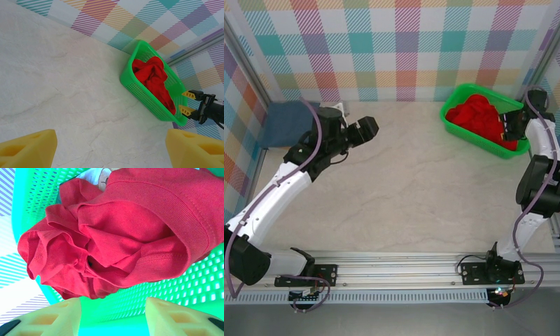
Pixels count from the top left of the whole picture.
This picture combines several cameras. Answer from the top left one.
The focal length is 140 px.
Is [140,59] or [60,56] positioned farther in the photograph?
[140,59]

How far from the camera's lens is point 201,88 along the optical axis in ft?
2.271

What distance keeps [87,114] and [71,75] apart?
5.19 inches

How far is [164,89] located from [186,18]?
0.977ft

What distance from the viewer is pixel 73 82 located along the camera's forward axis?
1.420ft

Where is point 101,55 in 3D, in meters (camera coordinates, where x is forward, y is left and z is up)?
(0.559, 0.035, 0.119)

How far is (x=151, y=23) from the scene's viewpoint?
548 mm

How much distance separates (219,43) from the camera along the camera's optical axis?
656 millimetres

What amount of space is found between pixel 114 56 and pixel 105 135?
340 mm

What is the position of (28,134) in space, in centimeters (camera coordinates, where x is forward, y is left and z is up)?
(31.7, 19.0, -11.6)

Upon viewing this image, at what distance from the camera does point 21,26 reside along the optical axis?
0.395 m

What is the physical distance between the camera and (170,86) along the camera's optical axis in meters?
0.747

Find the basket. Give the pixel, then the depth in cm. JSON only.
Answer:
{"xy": [140, 91], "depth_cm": 52.1}

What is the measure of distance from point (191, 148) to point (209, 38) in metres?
0.790

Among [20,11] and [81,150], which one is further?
[20,11]

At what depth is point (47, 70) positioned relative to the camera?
39.4 centimetres

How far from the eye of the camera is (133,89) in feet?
1.771

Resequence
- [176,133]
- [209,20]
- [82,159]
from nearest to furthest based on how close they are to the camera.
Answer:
[176,133]
[82,159]
[209,20]
